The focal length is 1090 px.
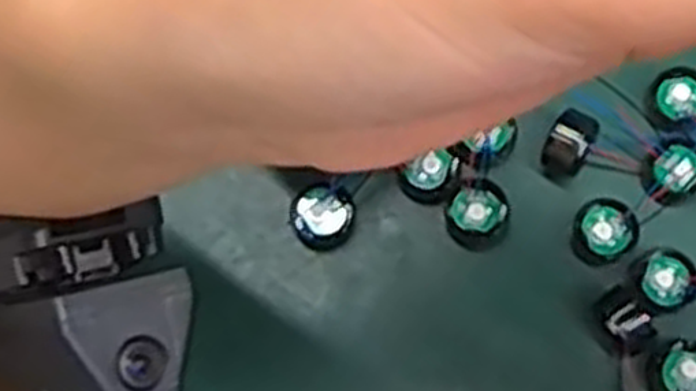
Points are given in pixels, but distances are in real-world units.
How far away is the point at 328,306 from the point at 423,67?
0.249 m

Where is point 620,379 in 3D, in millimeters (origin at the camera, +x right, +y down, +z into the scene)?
(87, 59, 349)

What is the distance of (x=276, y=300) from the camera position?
0.363m

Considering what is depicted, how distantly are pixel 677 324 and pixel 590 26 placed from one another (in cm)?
25.6

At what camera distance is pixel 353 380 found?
359mm

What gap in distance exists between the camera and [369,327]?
0.361 metres

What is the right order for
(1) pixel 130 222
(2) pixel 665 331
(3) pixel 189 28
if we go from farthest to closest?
(2) pixel 665 331 → (1) pixel 130 222 → (3) pixel 189 28

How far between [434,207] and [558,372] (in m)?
0.068

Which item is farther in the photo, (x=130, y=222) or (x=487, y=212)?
(x=487, y=212)

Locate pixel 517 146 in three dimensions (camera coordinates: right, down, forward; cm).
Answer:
(5.7, -1.6, 36.8)

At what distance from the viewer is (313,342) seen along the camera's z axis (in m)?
0.361

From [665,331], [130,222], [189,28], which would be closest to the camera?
[189,28]

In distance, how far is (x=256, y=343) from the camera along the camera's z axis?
361 mm

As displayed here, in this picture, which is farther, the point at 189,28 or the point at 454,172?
the point at 454,172

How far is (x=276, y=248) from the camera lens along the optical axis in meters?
0.366

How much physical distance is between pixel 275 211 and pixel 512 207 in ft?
0.262

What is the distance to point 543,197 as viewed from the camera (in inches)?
14.47

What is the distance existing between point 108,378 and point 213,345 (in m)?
0.131

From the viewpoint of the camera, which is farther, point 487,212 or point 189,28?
point 487,212

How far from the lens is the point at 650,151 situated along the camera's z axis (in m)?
0.364

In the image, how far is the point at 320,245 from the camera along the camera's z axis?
0.367 meters

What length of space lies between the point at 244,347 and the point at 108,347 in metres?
0.132

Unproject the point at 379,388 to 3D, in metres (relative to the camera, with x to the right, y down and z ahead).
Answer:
(0.010, 0.063, 0.358)
